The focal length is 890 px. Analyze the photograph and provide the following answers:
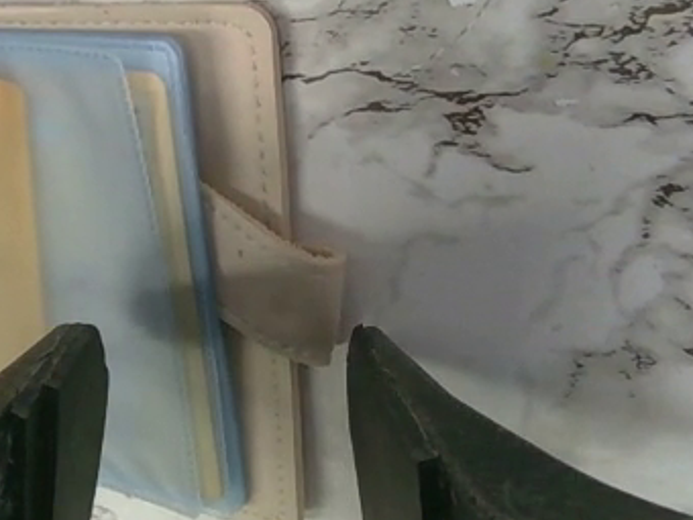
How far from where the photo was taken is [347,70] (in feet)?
0.448

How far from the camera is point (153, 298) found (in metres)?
0.162

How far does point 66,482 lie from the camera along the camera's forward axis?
4.55 inches

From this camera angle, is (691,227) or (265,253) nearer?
(691,227)

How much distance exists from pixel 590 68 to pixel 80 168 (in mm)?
87

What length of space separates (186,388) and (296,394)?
22 mm

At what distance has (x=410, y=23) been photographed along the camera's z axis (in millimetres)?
130

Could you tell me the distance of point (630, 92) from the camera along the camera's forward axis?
4.94 inches

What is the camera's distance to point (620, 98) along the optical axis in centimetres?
12.6

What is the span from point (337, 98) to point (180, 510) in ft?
0.333

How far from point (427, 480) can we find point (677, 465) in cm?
8.1

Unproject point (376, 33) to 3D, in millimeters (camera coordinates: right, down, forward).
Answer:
(4, -34, 133)

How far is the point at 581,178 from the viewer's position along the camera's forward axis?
0.437 feet

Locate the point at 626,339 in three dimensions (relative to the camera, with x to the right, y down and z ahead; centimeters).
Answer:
(4.3, 1.2, 14.2)

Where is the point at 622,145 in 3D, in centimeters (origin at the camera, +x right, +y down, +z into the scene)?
(3.9, -1.6, 12.9)

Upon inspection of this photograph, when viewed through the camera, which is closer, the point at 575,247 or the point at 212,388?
the point at 575,247

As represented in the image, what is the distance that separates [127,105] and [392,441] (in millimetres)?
79

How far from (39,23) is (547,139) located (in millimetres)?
88

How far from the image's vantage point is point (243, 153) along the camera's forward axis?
0.148m

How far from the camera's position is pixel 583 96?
128 mm
